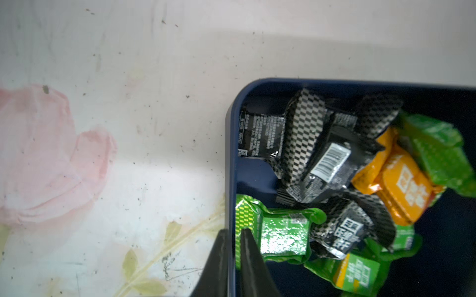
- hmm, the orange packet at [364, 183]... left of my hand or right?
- To center on the orange packet at [364, 183], the arm must translate right.
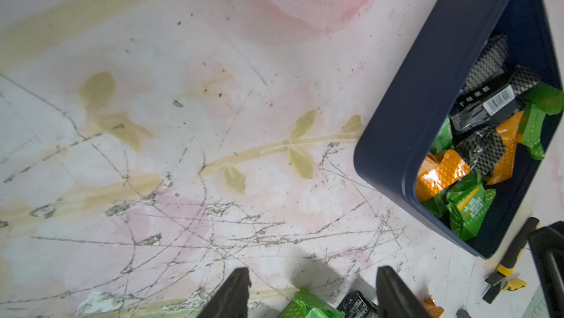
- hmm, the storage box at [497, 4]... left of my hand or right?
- To center on the storage box at [497, 4], the arm must translate right.
